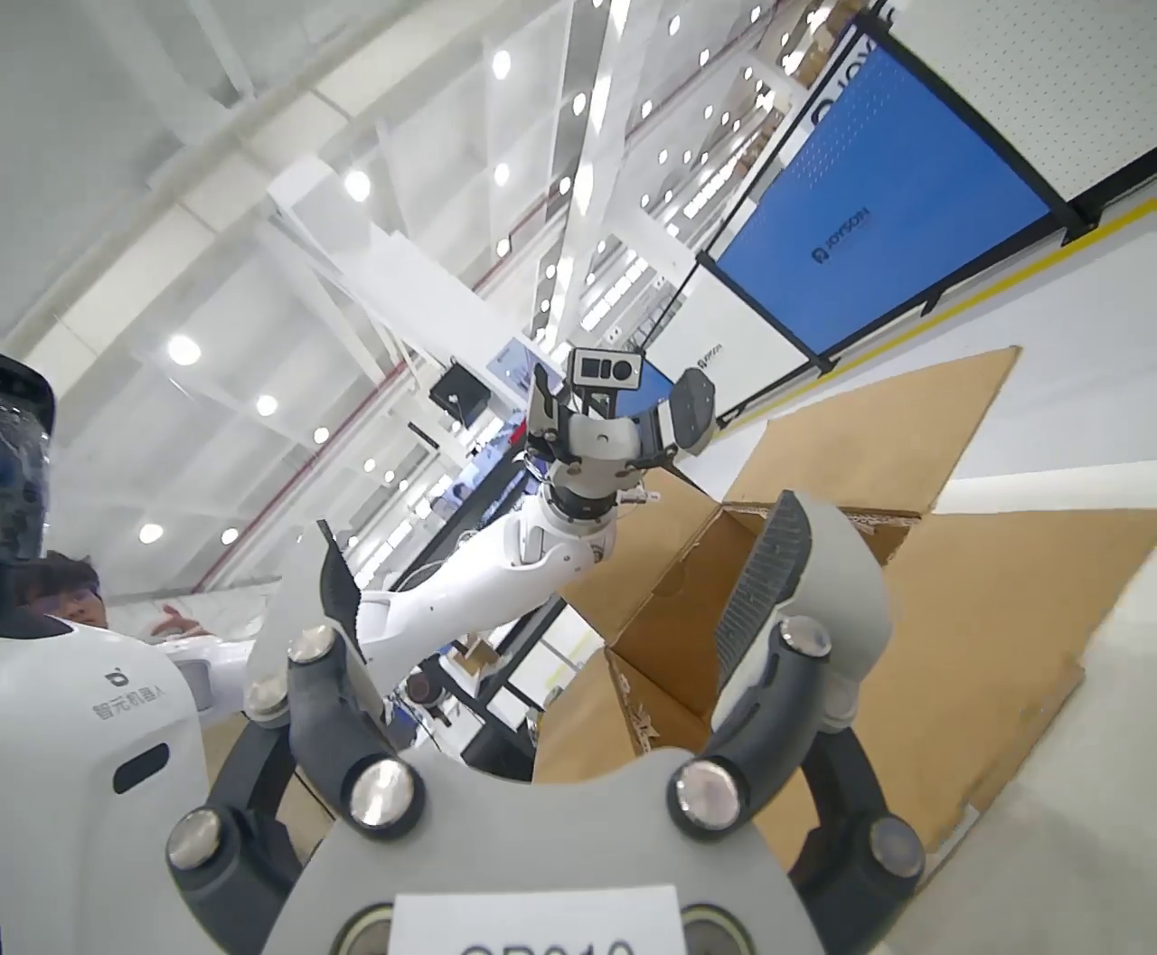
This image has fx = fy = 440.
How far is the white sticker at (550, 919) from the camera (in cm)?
5.3
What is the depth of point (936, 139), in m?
1.607
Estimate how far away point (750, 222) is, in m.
2.458
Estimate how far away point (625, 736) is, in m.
0.353
